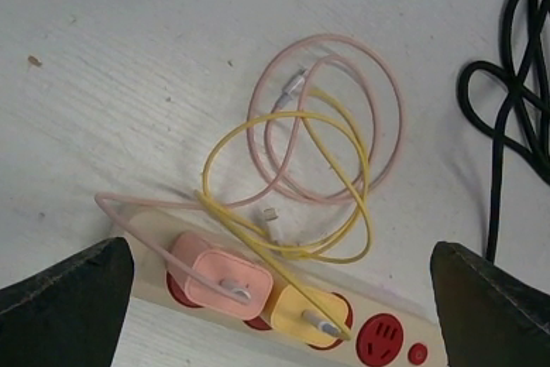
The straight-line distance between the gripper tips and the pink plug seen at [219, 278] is 123mm.
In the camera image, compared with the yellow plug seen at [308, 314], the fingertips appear higher.
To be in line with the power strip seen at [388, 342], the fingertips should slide 64mm right.
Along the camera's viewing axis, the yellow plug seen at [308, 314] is 280mm out.
